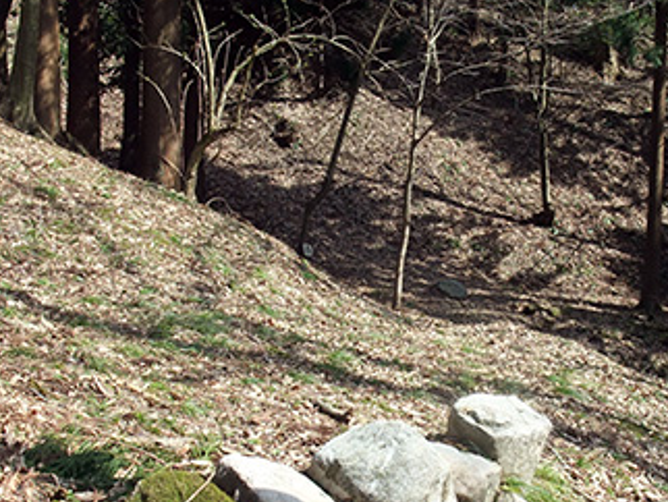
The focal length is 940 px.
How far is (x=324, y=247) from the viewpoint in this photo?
59.8 ft

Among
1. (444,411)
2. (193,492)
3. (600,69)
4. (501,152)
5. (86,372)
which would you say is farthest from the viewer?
(600,69)

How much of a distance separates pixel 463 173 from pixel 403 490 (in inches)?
725

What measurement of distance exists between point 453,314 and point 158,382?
908 centimetres

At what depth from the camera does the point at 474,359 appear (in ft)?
34.2

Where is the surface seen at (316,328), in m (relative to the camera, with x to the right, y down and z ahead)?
(-0.17, 0.80, 9.59)

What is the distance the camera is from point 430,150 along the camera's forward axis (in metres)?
23.4

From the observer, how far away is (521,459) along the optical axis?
256 inches

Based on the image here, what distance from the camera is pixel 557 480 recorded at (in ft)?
22.6

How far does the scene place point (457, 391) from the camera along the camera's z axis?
8.72m

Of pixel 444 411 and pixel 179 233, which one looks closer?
pixel 444 411

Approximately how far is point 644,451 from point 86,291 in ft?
17.1

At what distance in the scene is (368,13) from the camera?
48.8 feet

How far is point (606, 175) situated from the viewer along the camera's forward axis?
78.6 ft

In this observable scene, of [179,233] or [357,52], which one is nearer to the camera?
[179,233]

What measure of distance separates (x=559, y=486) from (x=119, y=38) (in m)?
12.2

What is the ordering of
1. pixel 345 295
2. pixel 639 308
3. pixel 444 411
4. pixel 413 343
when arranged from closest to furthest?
1. pixel 444 411
2. pixel 413 343
3. pixel 345 295
4. pixel 639 308

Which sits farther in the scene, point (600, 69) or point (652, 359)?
point (600, 69)

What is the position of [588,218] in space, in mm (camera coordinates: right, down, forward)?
(6074, -775, 22112)

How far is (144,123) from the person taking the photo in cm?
1365

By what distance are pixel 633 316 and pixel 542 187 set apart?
18.0 feet

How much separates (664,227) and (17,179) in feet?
55.0

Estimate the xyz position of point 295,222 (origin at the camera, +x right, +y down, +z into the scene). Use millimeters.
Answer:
(-718, -525, 18563)
